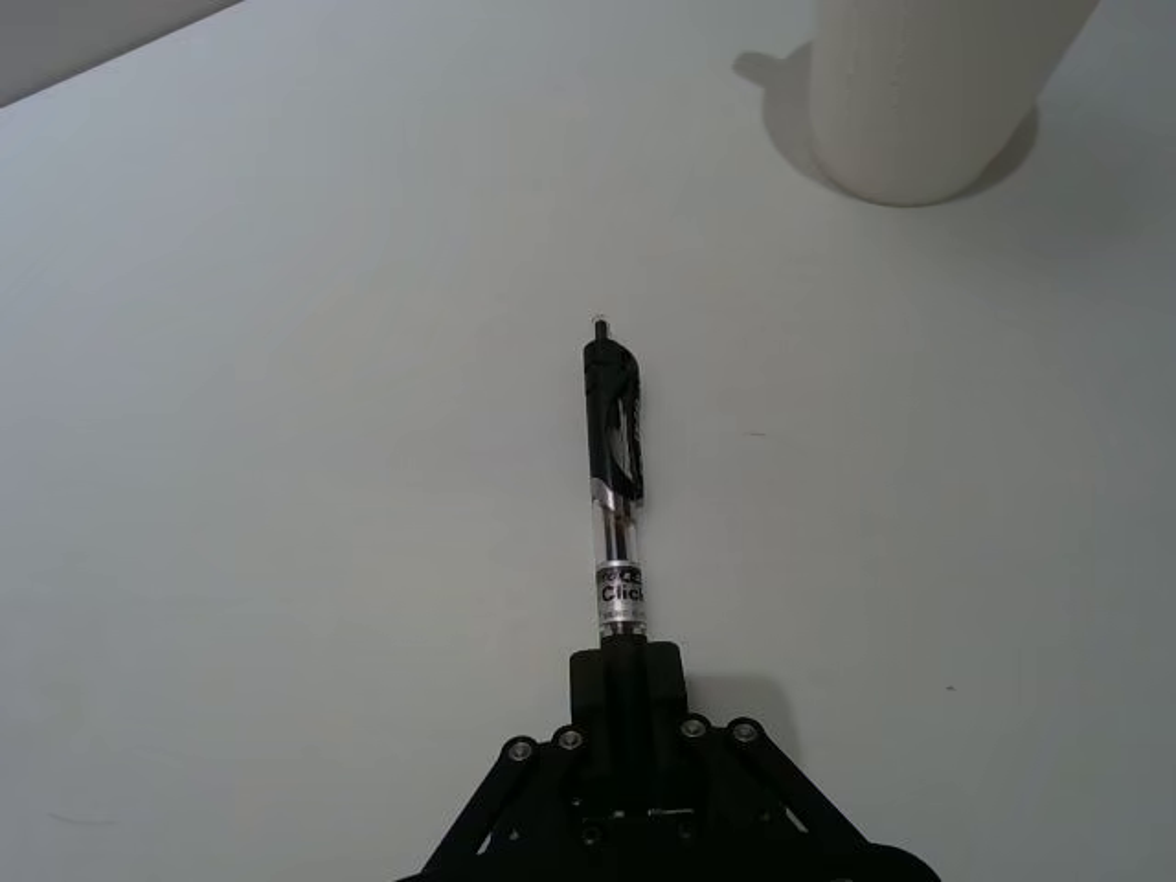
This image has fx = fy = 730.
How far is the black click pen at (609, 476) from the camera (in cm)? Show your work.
Physical size ≈ 1.3 cm
Edge pixels: (592, 477), (641, 475)
Size in the image = √((641 − 592)² + (477 − 475)²) = 49 px
Distance from the camera = focal length × physical size / size in the image = 730 × 1.3 / 49 = 19.4 cm
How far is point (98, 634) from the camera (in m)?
0.18
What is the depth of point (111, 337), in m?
0.23
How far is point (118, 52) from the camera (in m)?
0.31
